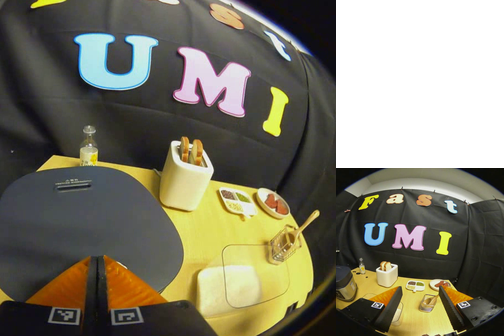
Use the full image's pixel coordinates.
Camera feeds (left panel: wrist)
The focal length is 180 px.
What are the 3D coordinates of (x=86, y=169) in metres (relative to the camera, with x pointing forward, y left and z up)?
(0.253, 0.124, -0.002)

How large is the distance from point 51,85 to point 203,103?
2.057 feet

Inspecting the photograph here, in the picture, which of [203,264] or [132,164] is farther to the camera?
[132,164]

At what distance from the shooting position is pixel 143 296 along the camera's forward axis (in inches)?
3.16

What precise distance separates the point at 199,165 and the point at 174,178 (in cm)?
9.0

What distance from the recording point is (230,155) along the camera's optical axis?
0.832m

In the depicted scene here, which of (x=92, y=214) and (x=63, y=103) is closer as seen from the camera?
(x=92, y=214)

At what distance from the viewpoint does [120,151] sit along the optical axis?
0.736 metres

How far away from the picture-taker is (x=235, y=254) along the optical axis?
30.5cm

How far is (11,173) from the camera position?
635 millimetres

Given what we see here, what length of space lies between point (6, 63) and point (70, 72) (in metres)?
0.330

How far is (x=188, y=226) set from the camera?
0.503 metres

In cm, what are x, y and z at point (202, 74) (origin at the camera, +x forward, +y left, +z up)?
(64.2, -18.6, 42.8)

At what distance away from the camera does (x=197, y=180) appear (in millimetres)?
502

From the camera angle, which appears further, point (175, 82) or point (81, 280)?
point (175, 82)

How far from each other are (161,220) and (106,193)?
0.083 meters

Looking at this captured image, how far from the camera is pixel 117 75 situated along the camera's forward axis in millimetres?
587
